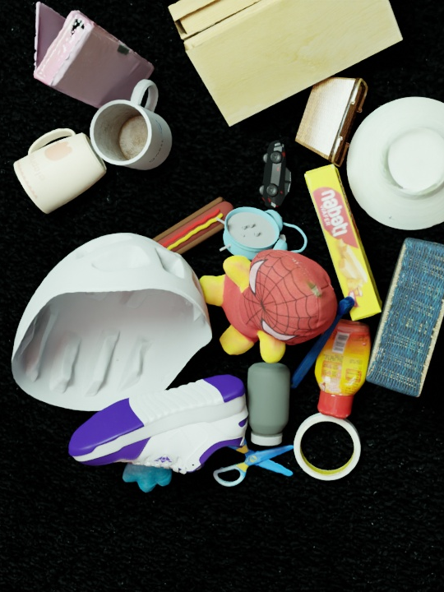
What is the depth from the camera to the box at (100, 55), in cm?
95.5
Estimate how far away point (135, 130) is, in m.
0.981
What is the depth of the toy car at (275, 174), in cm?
103.0
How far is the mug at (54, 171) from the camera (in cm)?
105.9
